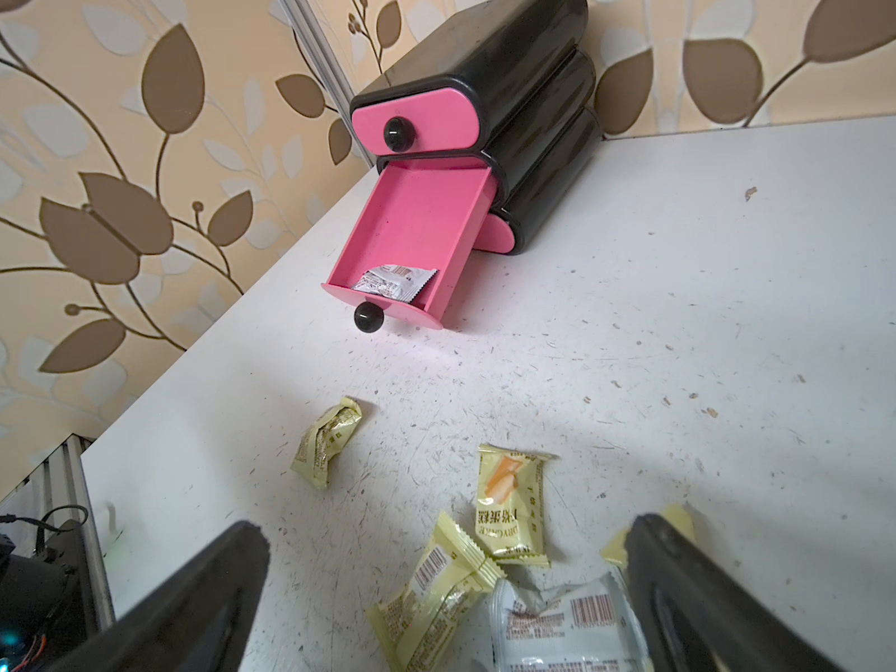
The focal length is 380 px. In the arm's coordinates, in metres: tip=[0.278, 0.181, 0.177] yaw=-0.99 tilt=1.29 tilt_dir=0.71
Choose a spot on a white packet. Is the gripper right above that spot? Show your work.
White packet: pixel (570, 628)
Where the gripper would land: (555, 645)
Offset right in the picture ≈ 0.009 m
Offset up in the picture ≈ 0.006 m
Picture right, in the arm's axes = (cos(yaw), sin(yaw)) = (cos(-0.99), sin(-0.99)) = (0.549, -0.836)
Picture up, in the arm's axes = (-sin(yaw), cos(yaw)) = (0.836, 0.549)
Move = offset right · picture right + offset up · picture up = 0.009 · (0.549, -0.836) + 0.006 · (0.836, 0.549) = (0.010, -0.004) m
Target = tip + move = (0.278, 0.181) + (0.010, -0.004) = (0.288, 0.177) m
Distance to move = √(0.010² + (-0.004)²) = 0.011 m
Lined up (within 0.02 m)? 0.011 < 0.02, so yes
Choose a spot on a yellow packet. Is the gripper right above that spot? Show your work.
Yellow packet: pixel (510, 472)
Where the gripper would land: (555, 645)
Offset right in the picture ≈ -0.011 m
Offset up in the picture ≈ 0.087 m
Picture right, in the arm's axes = (cos(yaw), sin(yaw)) = (cos(-0.99), sin(-0.99)) = (0.549, -0.836)
Picture up, in the arm's axes = (-sin(yaw), cos(yaw)) = (0.836, 0.549)
Move = offset right · picture right + offset up · picture up = -0.011 · (0.549, -0.836) + 0.087 · (0.836, 0.549) = (0.067, 0.057) m
Target = tip + move = (0.278, 0.181) + (0.067, 0.057) = (0.345, 0.238) m
Distance to move = √(0.067² + 0.057²) = 0.088 m
Lined up (within 0.02 m)? 0.088 ≥ 0.02, so no
